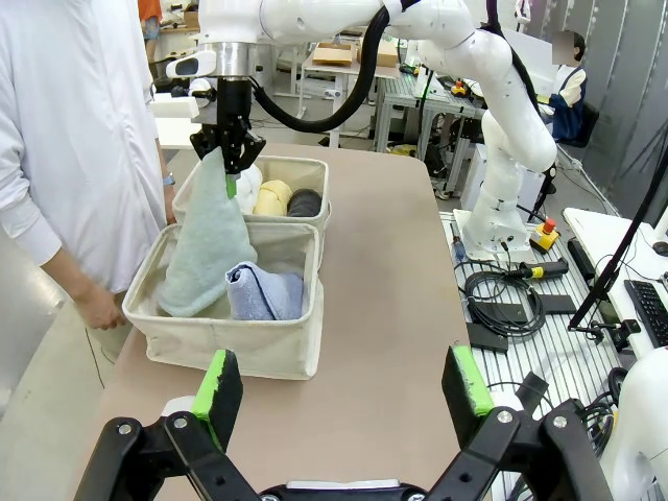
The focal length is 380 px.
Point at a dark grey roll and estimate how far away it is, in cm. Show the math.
Location: (305, 204)
Opposite edges: (288, 203), (321, 203)
Apparent size = 321 − 288 = 33 px
Physical size ≈ 6.9 cm
Depth = focal length × physical size ÷ apparent size = 380 × 6.9 ÷ 33 = 79.5 cm
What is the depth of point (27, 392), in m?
1.24
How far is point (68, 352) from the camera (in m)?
1.44
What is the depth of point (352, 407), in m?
0.53
